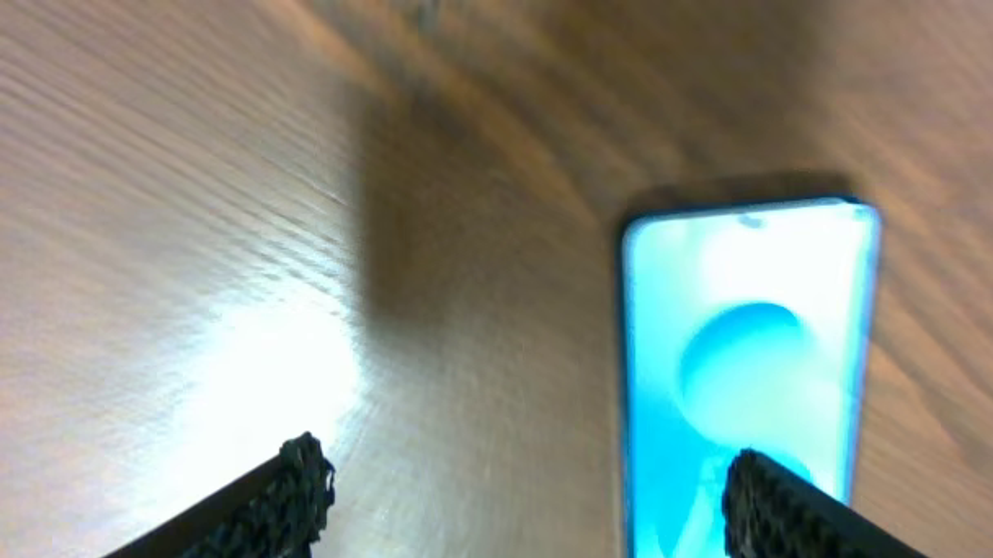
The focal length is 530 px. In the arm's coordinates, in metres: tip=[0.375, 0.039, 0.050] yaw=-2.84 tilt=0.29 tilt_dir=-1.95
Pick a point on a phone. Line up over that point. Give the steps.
Phone: pixel (748, 276)
Going straight down, the gripper lands at: (485, 365)
Offset right in the picture ≈ 0.073 m
Offset up in the picture ≈ 0.026 m
Picture right, in the arm's axes = (cos(yaw), sin(yaw)) = (cos(-2.84), sin(-2.84)) = (-0.955, -0.297)
Picture up, in the arm's axes = (-sin(yaw), cos(yaw)) = (0.297, -0.955)
Move = offset right · picture right + offset up · picture up = 0.073 · (-0.955, -0.297) + 0.026 · (0.297, -0.955) = (-0.062, -0.047) m
Goal = tip + move = (0.375, 0.039) + (-0.062, -0.047) = (0.313, -0.008) m
Length of the move = √((-0.062)² + (-0.047)²) = 0.078 m
Lined up before the move (within 0.02 m)? 0.078 ≥ 0.02, so no
